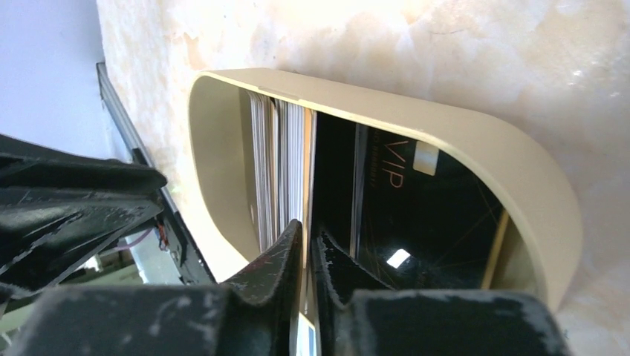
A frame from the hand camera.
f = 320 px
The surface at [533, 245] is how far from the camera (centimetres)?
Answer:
Looks like 6.6 centimetres.
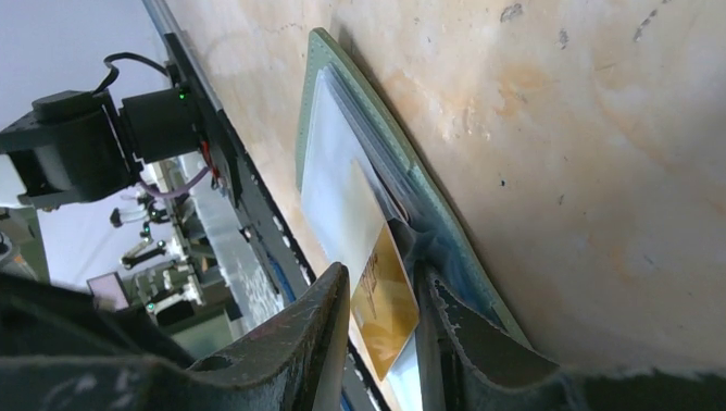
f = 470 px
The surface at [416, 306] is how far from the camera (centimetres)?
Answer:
Looks like 13.7 centimetres.
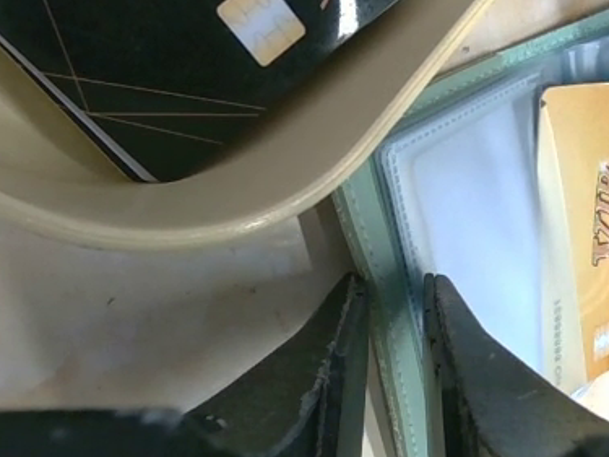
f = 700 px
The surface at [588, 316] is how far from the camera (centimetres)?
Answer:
Looks like 18.8 centimetres.
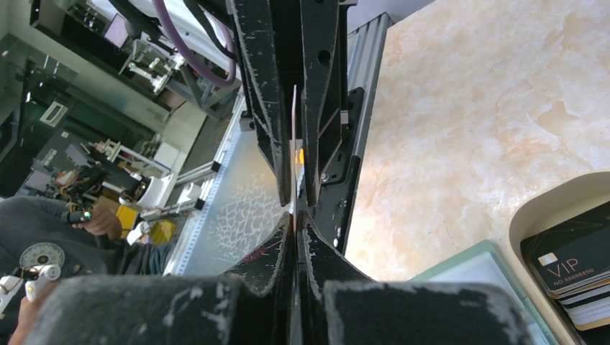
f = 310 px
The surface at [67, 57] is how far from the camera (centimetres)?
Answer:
Looks like 467.0 centimetres.
